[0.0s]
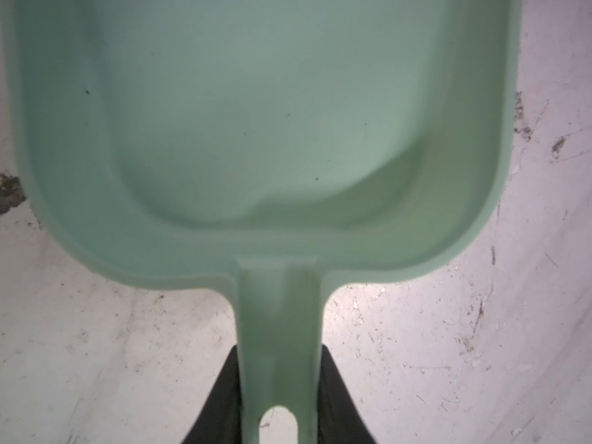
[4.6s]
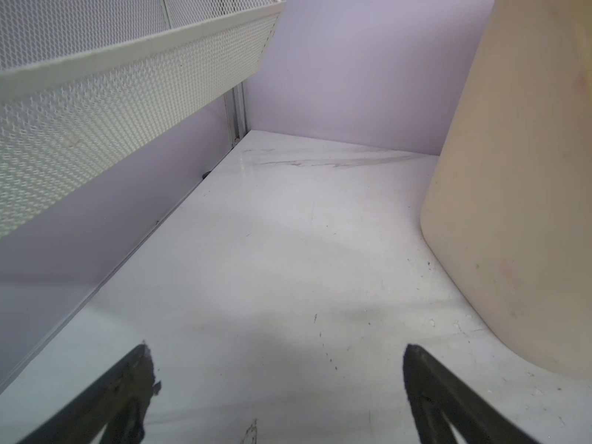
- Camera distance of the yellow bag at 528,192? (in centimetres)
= 16.1
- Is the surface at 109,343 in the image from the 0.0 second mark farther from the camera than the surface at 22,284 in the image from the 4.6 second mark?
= no
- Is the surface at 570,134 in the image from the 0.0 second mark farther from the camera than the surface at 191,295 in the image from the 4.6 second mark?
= no
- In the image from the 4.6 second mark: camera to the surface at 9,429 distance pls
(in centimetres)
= 16.0
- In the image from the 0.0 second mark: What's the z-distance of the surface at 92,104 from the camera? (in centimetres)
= 8.4
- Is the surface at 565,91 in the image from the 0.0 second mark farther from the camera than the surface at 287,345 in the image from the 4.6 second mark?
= no
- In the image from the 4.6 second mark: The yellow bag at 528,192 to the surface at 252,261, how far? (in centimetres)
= 21.9
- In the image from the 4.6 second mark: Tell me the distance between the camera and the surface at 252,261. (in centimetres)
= 26.0
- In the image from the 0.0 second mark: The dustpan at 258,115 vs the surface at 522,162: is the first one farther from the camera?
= no
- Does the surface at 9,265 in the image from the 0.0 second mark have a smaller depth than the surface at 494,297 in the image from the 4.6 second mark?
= yes
